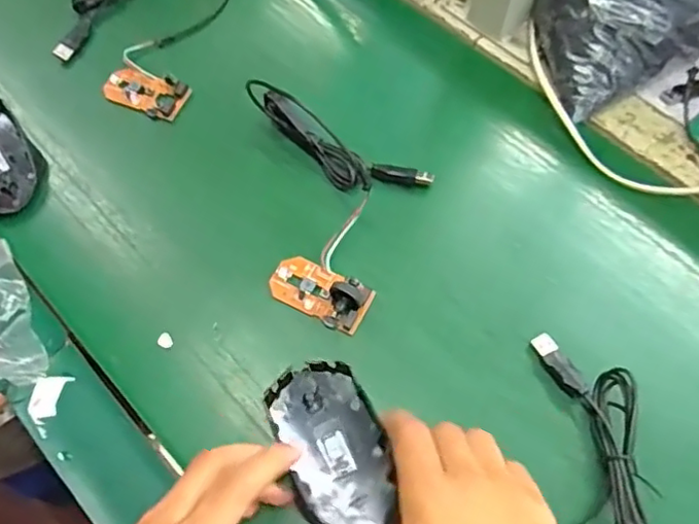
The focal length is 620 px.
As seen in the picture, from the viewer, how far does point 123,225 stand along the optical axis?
1.484 ft

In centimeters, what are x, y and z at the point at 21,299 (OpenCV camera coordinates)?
(-22.2, 2.6, 40.4)

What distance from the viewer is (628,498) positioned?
0.350 m

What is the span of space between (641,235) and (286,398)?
27.7cm

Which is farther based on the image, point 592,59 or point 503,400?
point 592,59

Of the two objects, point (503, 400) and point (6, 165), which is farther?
point (6, 165)

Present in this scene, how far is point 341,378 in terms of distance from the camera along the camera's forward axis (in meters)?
0.393

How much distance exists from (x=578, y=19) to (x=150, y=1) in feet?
1.223

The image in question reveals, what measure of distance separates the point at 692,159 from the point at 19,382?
50.5cm

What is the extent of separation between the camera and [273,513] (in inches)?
13.83

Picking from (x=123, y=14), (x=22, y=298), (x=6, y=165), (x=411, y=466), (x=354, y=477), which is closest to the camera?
(x=411, y=466)

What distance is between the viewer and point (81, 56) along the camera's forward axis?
53.7cm

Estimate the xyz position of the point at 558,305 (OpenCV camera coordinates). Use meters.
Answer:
(0.140, 0.030, 0.422)

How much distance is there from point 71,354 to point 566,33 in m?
0.440

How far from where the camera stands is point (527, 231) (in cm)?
45.9

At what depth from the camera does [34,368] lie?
0.378 m

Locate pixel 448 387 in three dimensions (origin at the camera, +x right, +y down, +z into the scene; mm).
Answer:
(63, 82, 395)

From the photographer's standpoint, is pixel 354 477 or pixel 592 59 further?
pixel 592 59

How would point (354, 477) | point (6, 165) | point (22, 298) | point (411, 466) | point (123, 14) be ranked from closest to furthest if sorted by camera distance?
point (411, 466) → point (354, 477) → point (22, 298) → point (6, 165) → point (123, 14)

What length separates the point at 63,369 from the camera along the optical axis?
381 millimetres

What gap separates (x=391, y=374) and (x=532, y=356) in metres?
0.093

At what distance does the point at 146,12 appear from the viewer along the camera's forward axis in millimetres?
579

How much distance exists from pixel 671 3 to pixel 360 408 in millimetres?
384
